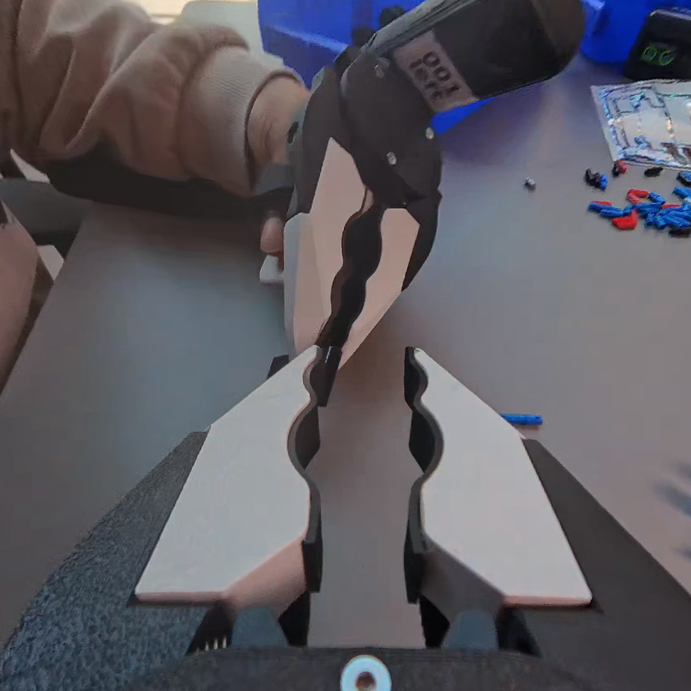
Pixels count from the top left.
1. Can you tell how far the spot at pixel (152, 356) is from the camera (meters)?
The camera is separated from the spot at pixel (152, 356) by 0.247 m.
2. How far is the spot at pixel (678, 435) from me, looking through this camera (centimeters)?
The spot at pixel (678, 435) is at a depth of 21.2 cm.
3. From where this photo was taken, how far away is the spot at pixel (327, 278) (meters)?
The estimated depth of the spot at pixel (327, 278) from the camera is 0.184 m.
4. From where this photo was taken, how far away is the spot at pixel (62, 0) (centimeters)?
The distance from the camera to the spot at pixel (62, 0) is 29.9 cm.
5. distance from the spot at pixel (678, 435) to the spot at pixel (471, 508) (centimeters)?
The spot at pixel (471, 508) lies at a distance from the spot at pixel (678, 435) of about 21.1 cm.
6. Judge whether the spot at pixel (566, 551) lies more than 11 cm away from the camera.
no
